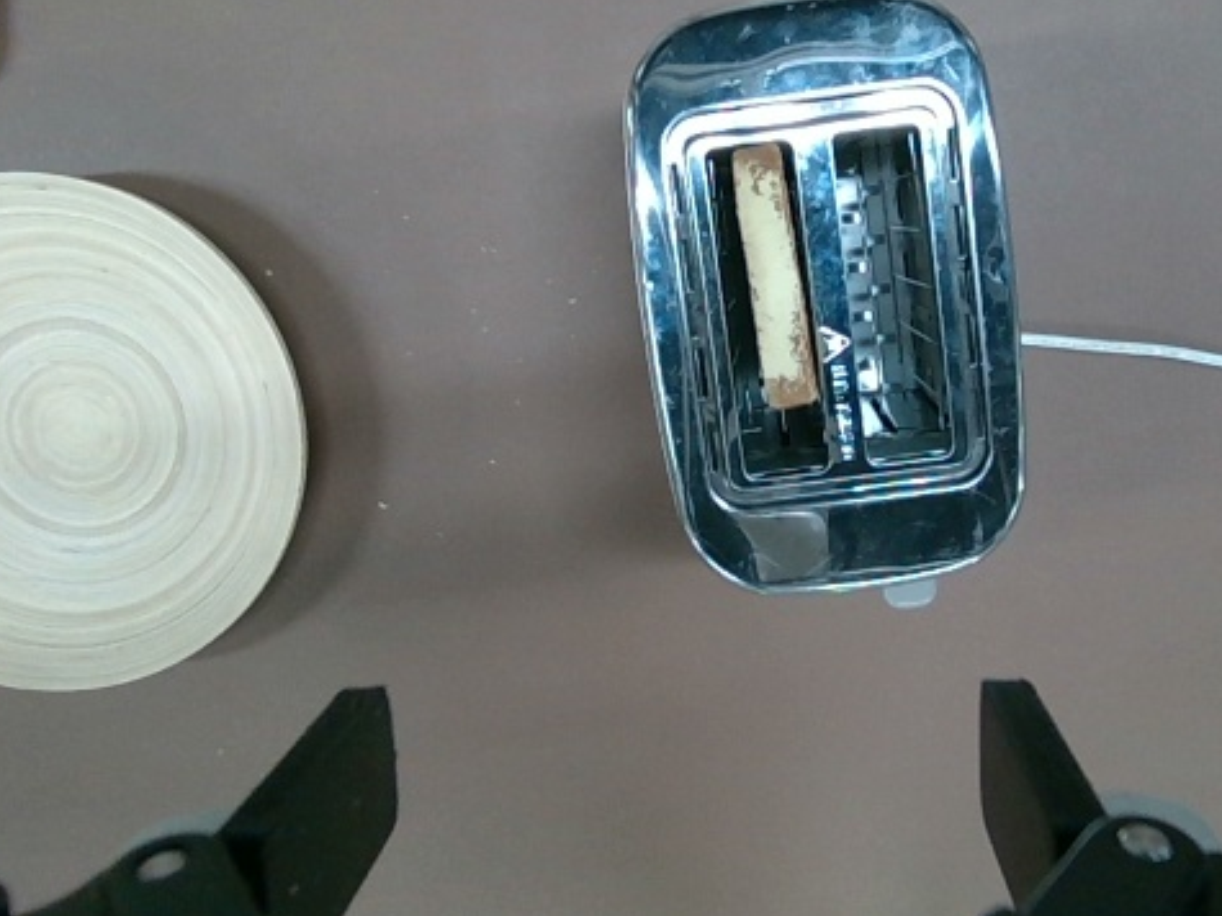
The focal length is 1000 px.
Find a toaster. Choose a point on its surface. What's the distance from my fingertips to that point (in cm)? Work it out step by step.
Where the fingertips would meet: at (689, 701), depth: about 16.4 cm
Toaster: at (827, 322), depth: about 41.0 cm
Forward = object depth - fingertip depth = 41.0 - 16.4 = 24.6 cm
Right of the fingertips: about 4.0 cm
Down from the fingertips: about -6.6 cm
Total distance = sqrt(forward^2 + right^2 + down^2) = sqrt(24.6^2 + 4.0^2 + (-6.6)^2) = 25.8 cm
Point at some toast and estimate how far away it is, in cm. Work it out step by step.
Location: (767, 310)
Edge pixels: (755, 148), (794, 407)
Span in pixels = sqrt((794 - 755)^2 + (407 - 148)^2) = 262 px
Actual span: about 10.8 cm
Depth = focal length * actual span / span in pixels = 1000 * 10.8 / 262 = 41.2 cm
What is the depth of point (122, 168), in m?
0.59
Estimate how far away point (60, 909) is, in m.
0.11
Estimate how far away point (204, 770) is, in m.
0.63
